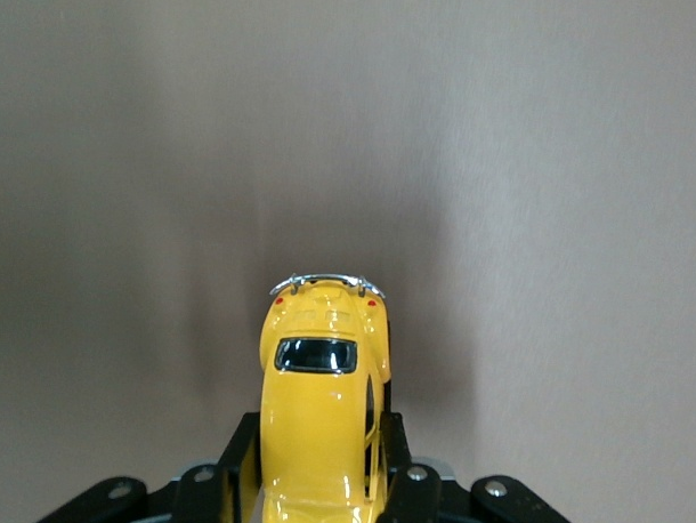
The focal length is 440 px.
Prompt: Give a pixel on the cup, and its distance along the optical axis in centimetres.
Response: Cup not found.

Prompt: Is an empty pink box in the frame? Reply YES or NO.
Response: NO.

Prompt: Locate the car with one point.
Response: (323,378)

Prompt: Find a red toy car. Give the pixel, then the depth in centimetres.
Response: Not in the image.

